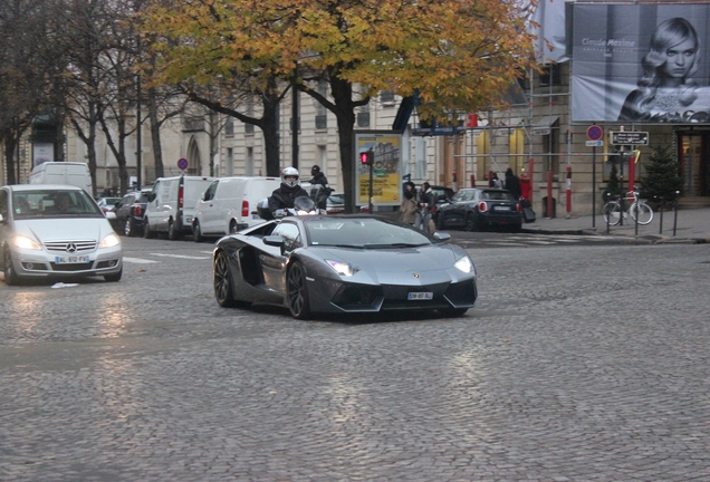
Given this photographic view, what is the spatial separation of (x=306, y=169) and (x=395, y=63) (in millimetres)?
29638

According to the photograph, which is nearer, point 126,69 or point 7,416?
point 7,416

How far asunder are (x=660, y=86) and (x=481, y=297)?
87.6 feet

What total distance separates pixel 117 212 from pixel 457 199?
13469mm

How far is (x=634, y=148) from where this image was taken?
1647 inches

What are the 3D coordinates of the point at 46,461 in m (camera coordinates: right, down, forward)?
(-1.63, 1.16, 6.38)

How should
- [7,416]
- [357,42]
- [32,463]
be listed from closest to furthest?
[32,463] → [7,416] → [357,42]

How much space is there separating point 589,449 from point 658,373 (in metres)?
2.65

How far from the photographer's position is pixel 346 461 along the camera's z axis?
6.23 m

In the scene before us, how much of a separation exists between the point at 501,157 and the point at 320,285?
117 feet

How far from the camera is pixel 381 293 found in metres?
12.1

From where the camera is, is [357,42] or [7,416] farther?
[357,42]

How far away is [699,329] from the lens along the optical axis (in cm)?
1142

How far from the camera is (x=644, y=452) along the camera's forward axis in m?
6.31

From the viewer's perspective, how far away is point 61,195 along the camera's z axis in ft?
65.1

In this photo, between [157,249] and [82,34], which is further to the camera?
[82,34]

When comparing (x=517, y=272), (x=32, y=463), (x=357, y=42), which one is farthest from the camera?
(x=357, y=42)

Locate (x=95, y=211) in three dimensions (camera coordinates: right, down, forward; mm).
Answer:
(-4222, -481, 19688)

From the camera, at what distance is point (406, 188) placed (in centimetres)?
3083

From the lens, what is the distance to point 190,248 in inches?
1193

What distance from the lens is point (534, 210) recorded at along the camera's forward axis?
44594mm

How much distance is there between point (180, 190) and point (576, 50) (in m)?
13.8

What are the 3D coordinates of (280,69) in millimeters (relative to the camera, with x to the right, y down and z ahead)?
(-1873, -4323, 30531)
